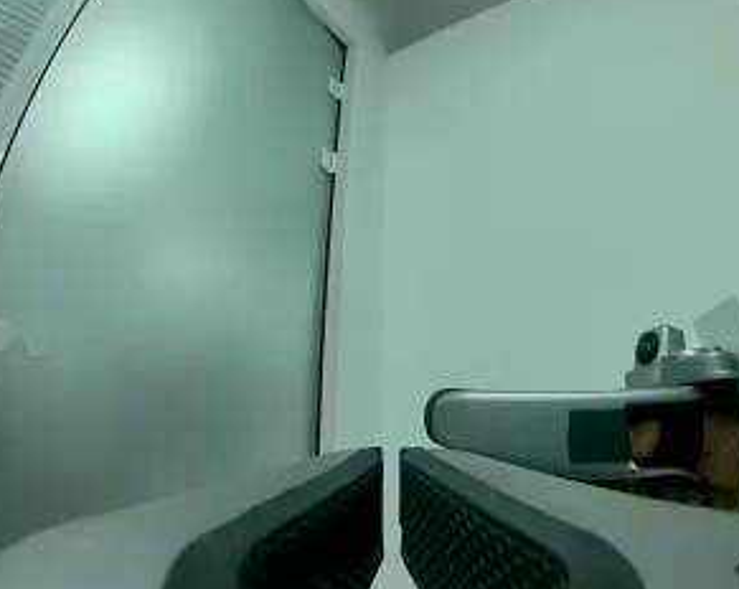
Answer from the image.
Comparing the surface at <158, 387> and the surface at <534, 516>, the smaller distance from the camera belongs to the surface at <534, 516>.
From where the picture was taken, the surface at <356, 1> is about 1347 mm away.
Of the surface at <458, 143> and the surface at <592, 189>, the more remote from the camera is the surface at <458, 143>.
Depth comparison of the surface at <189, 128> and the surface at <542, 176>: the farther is the surface at <542, 176>.
